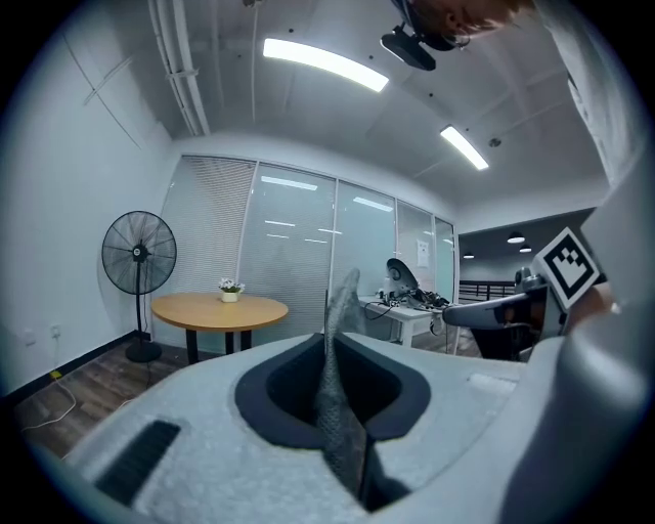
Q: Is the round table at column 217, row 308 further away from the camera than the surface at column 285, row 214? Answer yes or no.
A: no
